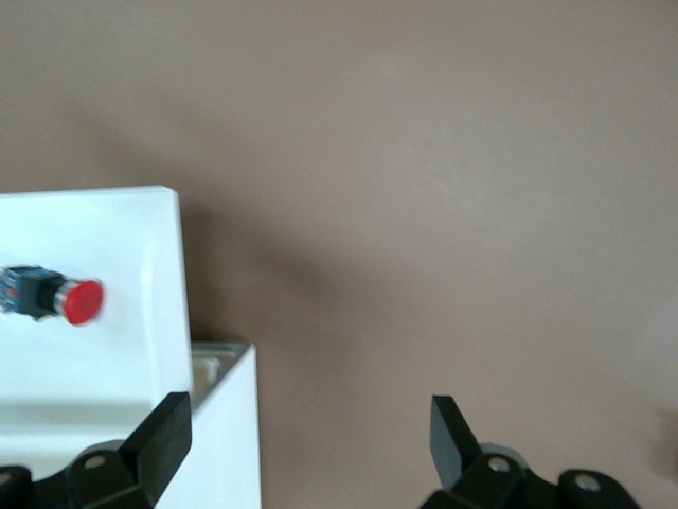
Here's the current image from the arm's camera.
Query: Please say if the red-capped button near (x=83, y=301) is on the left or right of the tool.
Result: Left
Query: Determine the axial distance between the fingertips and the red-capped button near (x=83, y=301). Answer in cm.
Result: Roughly 18 cm
